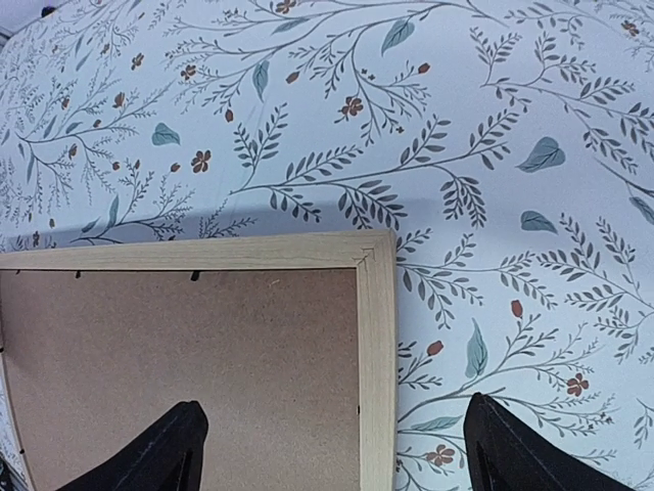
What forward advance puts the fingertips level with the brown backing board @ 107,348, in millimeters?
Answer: Approximately 101 millimeters.
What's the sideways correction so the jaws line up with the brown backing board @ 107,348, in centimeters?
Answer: Left by 16.5 centimeters.
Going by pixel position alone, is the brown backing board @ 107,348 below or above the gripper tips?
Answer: Above.
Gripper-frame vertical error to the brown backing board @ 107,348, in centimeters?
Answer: Down by 7.5 centimeters.
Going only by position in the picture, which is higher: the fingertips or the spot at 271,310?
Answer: The spot at 271,310.
